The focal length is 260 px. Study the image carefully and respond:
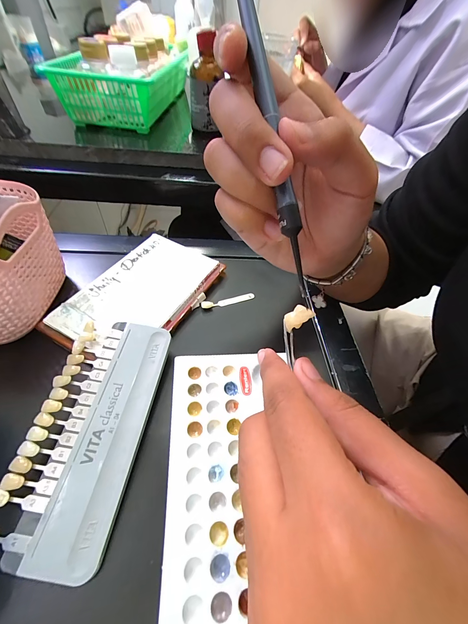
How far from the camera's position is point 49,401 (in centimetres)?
17.2

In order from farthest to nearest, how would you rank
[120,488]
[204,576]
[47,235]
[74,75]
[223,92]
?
[74,75] > [47,235] > [120,488] > [204,576] > [223,92]

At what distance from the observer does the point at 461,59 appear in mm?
397

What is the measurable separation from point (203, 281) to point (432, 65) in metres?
0.526

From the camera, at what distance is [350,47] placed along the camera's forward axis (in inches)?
21.05

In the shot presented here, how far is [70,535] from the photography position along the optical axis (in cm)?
14.0

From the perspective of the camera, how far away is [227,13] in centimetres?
108.9

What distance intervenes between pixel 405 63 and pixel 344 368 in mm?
551

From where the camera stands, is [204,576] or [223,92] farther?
[204,576]

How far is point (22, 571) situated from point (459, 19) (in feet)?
2.414

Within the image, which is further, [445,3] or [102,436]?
[445,3]

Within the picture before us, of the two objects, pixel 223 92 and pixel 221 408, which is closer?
pixel 223 92

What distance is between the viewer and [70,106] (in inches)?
12.49

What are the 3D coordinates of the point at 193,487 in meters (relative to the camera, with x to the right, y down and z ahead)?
(-0.024, 0.104, 0.156)

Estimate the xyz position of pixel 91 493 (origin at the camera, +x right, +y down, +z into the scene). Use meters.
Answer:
(-0.082, 0.104, 0.150)

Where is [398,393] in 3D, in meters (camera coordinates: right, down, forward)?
(0.224, 0.111, 0.357)

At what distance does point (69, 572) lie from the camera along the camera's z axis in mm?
133

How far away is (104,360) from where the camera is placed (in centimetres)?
19.5

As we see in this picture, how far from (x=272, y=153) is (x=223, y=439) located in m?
0.164

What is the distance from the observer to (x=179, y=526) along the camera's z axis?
14.4 centimetres

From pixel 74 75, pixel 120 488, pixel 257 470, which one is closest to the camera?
pixel 257 470

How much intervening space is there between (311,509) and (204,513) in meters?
0.116

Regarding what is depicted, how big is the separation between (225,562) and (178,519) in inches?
1.26
